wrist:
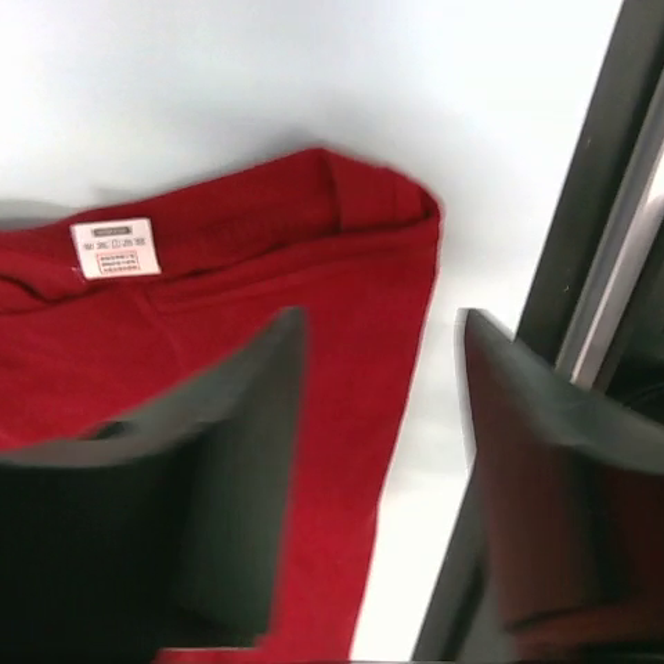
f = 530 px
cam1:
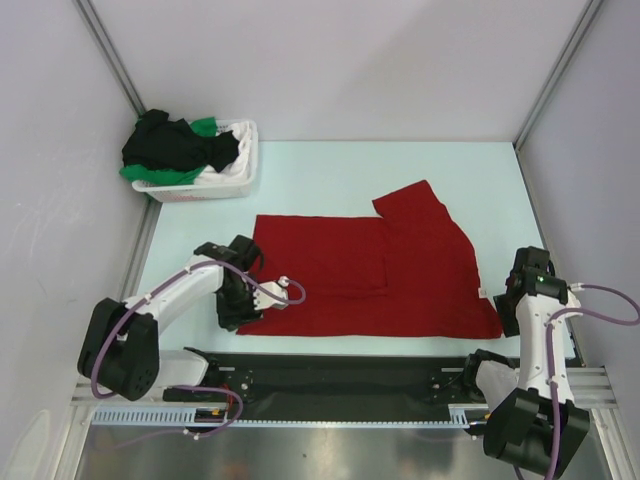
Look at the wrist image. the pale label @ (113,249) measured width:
1 inch
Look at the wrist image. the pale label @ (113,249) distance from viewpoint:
9 inches
